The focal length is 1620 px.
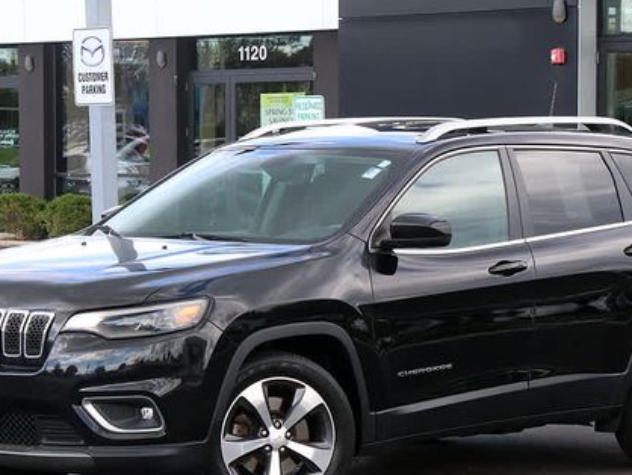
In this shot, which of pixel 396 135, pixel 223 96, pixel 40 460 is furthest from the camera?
pixel 223 96

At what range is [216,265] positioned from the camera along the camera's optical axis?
273 inches

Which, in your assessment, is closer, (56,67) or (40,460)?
(40,460)

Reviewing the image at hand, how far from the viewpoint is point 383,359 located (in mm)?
7213

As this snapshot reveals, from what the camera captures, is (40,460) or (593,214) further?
(593,214)

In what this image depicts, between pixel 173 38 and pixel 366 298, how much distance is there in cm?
1979

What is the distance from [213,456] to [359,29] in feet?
53.1

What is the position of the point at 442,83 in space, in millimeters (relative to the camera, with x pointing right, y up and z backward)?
(1705, 2072, -21839)

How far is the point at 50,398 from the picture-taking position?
6.63 meters

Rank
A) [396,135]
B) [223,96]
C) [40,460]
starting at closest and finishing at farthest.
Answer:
[40,460] → [396,135] → [223,96]

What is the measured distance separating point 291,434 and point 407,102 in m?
15.4

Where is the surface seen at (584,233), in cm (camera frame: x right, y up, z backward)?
(132, 2, -797)

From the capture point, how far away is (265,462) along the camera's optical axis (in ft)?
22.9

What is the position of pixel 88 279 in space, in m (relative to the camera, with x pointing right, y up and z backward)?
(-0.96, -0.18, -6.80)

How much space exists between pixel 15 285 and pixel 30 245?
3.22 feet

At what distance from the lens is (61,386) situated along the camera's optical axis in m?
6.61

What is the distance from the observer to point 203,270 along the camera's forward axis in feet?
22.6

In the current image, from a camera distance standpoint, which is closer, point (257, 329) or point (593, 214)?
point (257, 329)

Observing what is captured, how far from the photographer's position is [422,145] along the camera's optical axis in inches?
305

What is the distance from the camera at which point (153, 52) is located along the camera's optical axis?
87.9 ft

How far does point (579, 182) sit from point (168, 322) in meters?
2.54

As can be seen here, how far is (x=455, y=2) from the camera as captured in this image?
2156cm

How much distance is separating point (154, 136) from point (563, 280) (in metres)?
19.6
